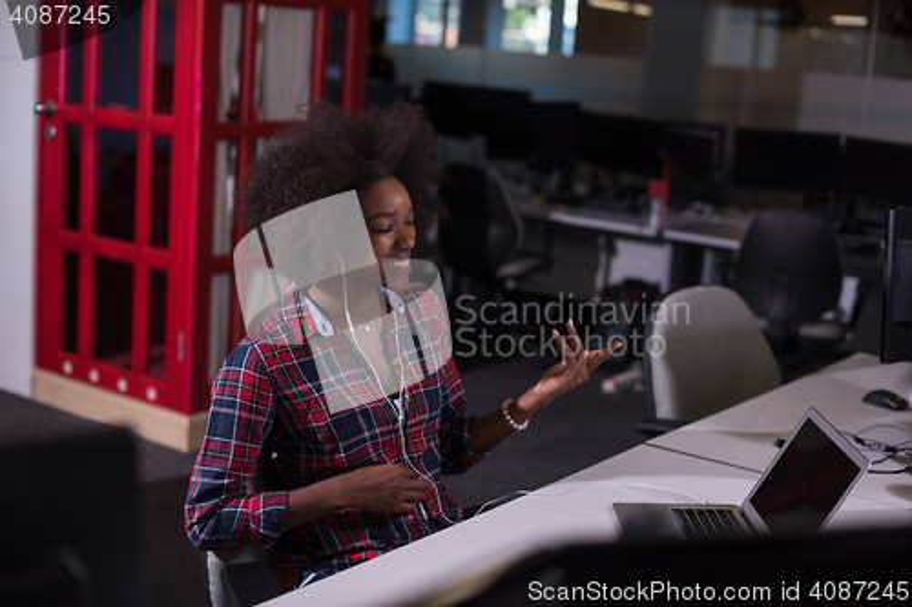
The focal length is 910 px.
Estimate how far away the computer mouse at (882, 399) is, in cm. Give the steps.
Edge pixels: (864, 395), (908, 406)
True size ≈ 10.9 cm
Size in pixels = √((908 − 864)² + (406 − 395)²) = 45 px
Distance = focal length × true size / size in pixels = 910 × 10.9 / 45 = 220.4 cm
